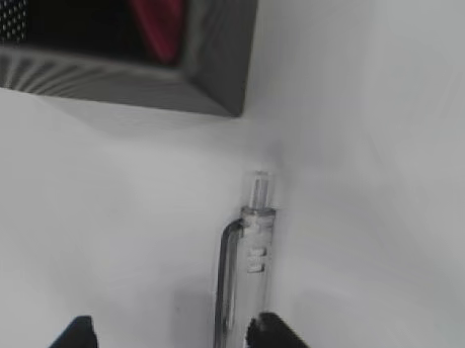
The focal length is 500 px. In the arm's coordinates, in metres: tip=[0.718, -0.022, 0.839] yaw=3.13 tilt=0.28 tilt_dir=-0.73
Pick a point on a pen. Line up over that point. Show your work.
Pen: pixel (245, 252)
Where the gripper would land: (196, 270)
Gap right in the image ≈ 0.016 m
Gap up in the image ≈ 0.008 m
Image right, in the arm's axes = (cos(yaw), sin(yaw)) = (cos(3.13), sin(3.13)) = (-1.000, 0.012)
Image up, in the arm's axes = (-sin(yaw), cos(yaw)) = (-0.012, -1.000)
Move = gap right × image right + gap up × image up = 0.016 × (-1.000, 0.012) + 0.008 × (-0.012, -1.000) = (-0.016, -0.008) m
Target = tip + move = (0.718, -0.022) + (-0.016, -0.008) = (0.702, -0.030) m
Distance to move = √((-0.016)² + (-0.008)²) = 0.018 m
Lined up before the move (within 0.02 m)? 0.018 < 0.02, so yes
